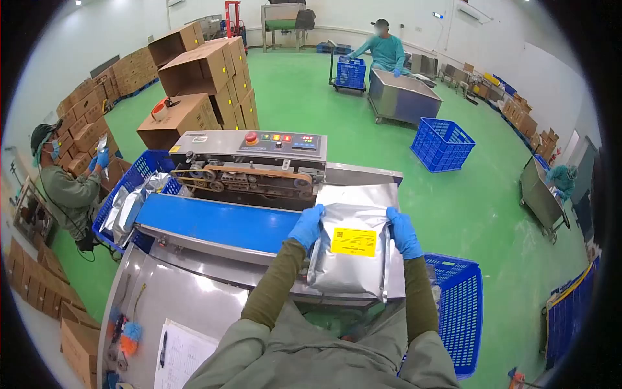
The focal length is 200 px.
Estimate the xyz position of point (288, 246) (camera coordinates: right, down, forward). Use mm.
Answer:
(-32, 105, 428)

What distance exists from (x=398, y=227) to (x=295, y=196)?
1.062ft

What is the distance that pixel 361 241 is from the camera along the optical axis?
0.42 metres

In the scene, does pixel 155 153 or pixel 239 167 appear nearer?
pixel 239 167

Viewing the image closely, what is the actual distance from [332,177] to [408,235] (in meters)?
0.54

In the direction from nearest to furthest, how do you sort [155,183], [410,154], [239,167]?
[239,167] → [155,183] → [410,154]

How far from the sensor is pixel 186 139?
2.078 ft

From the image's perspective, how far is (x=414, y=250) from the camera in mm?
400

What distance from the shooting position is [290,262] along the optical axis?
41.6 cm

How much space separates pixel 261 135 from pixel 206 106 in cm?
63.0

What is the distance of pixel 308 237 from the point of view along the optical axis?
0.44 metres

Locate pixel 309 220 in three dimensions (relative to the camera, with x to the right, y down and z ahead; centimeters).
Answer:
(1.5, 5.0, 46.4)

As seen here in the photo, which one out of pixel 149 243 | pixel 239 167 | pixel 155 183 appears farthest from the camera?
pixel 155 183

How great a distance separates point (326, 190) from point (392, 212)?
0.631 feet

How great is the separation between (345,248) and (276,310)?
19.8cm

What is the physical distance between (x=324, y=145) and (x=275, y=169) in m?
0.17

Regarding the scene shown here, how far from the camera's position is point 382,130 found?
86.04 inches

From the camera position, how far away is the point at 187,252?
2.133 ft

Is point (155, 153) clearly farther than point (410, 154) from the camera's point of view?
No

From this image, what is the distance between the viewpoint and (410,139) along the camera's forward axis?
201.9 cm

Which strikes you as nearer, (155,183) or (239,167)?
(239,167)

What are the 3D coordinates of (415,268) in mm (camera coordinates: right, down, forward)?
(256, 159, 382)

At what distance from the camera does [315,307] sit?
2.987 ft
